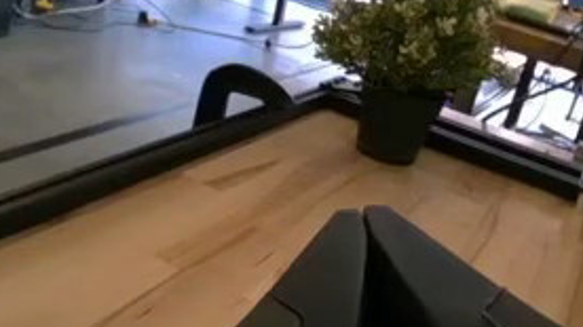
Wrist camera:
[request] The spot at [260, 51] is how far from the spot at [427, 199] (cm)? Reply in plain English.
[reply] The actual distance between the spot at [427, 199] and the spot at [260, 51] is close to 380.6 centimetres.
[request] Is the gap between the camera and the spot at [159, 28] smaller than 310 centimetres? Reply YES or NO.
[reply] NO
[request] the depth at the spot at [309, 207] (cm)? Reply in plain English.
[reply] The depth of the spot at [309, 207] is 56.6 centimetres.
